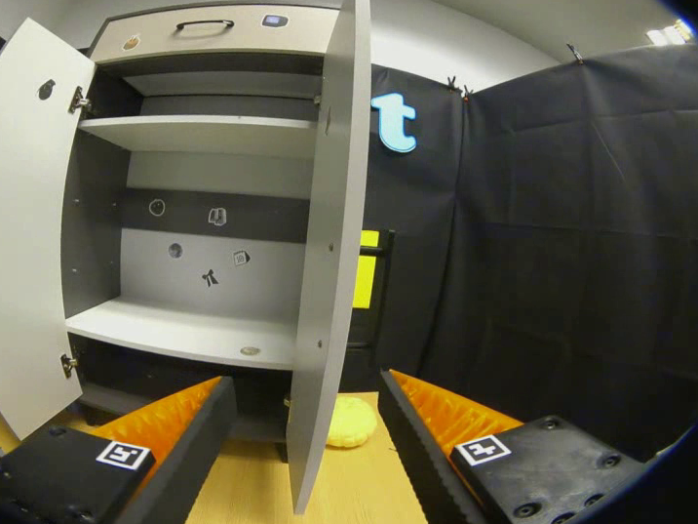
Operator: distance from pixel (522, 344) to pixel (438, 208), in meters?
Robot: 0.682
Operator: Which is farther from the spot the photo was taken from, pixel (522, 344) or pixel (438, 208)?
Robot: pixel (438, 208)
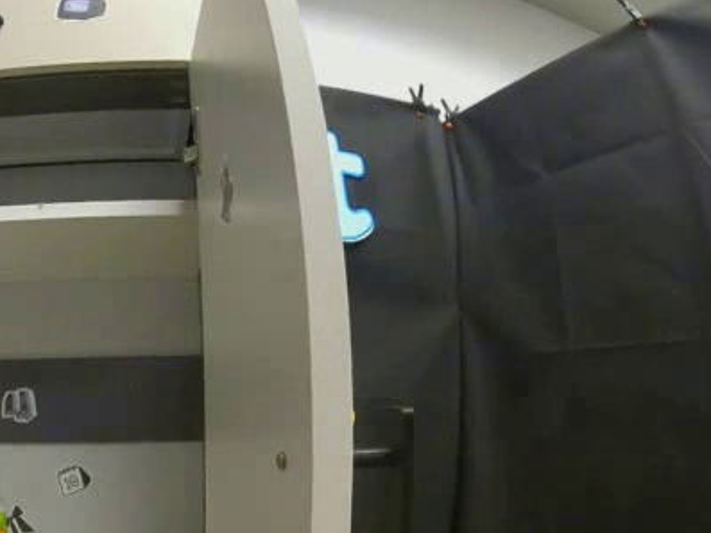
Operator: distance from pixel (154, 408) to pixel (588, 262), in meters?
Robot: 0.835
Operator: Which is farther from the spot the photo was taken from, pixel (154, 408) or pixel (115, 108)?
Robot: pixel (154, 408)
